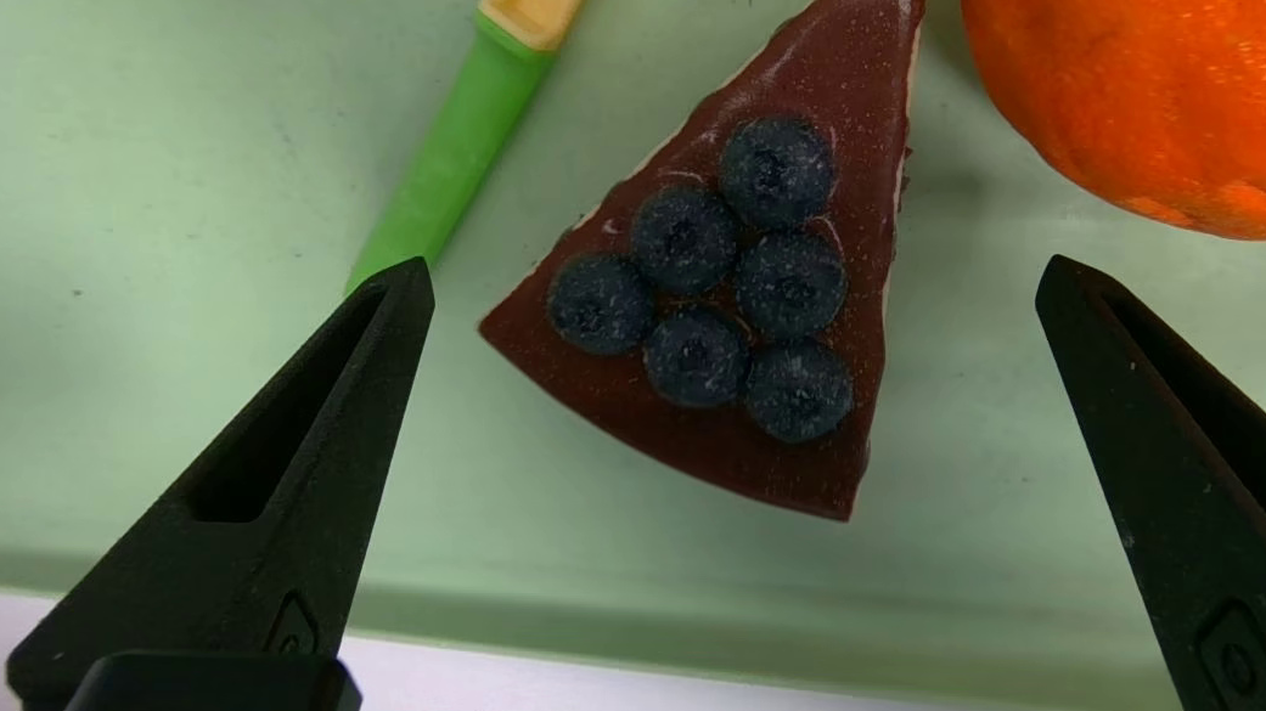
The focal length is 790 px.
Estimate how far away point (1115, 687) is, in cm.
17.1
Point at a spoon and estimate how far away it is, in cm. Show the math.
Position in the image: (465, 130)
Endpoints: (462, 65), (530, 99)
Apparent size = sqrt((530 - 462)^2 + (99 - 65)^2) = 76 px
True size: about 1.4 cm
Depth = focal length * true size / apparent size = 790 * 1.4 / 76 = 14.6 cm
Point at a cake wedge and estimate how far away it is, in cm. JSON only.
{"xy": [743, 299], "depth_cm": 11.4}
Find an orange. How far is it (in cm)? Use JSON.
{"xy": [1205, 44], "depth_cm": 7.5}
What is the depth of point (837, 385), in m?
0.115
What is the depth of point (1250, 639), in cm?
7.2
